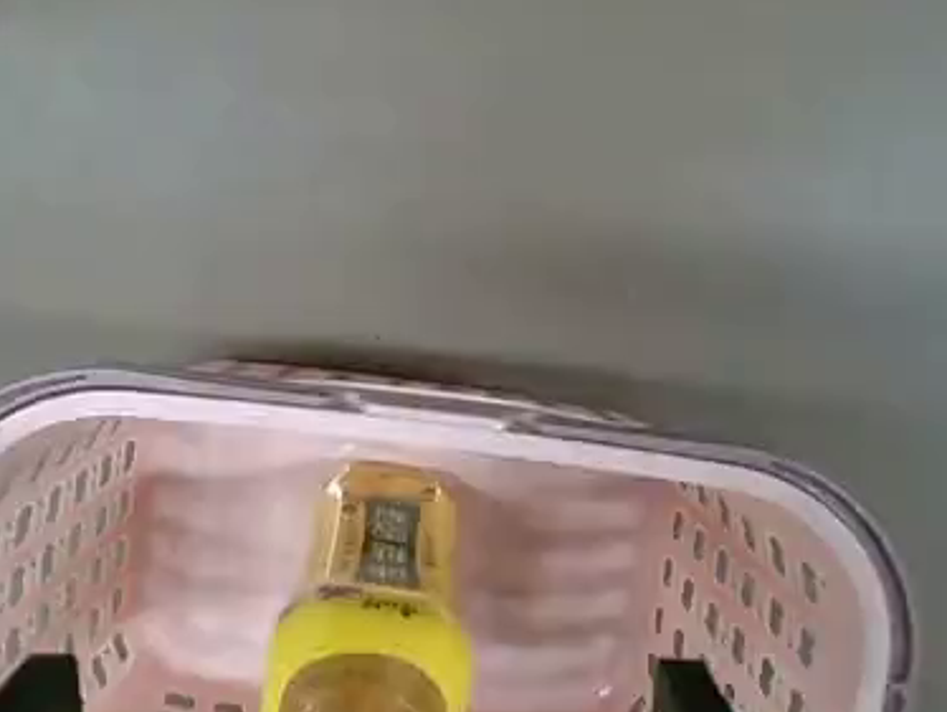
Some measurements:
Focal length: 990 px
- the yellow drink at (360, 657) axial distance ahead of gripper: 11 cm.
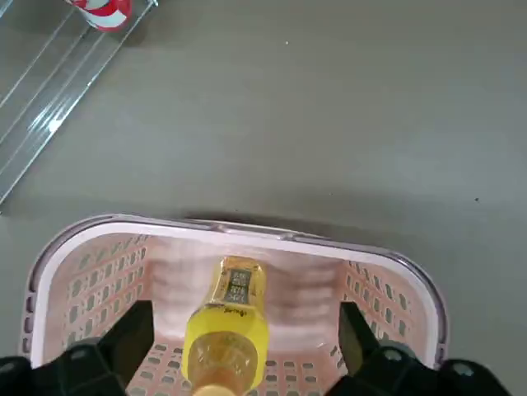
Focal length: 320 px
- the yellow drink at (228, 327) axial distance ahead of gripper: 6 cm.
